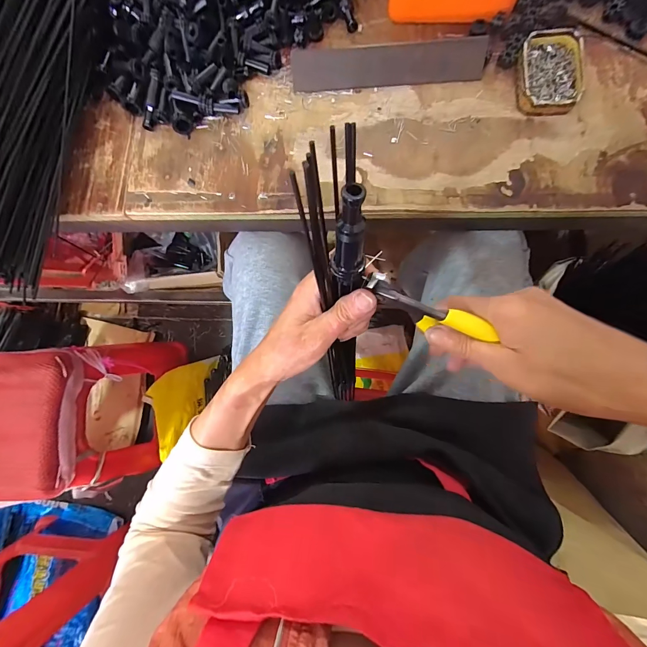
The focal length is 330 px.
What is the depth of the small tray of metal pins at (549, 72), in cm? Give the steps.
Edges: (549, 30), (549, 116)
Real size ≈ 9.4 cm
Size in the image = 116 - 30 = 86 px
Depth = focal length · real size / size in the image = 330 · 9.4 / 86 = 36.1 cm
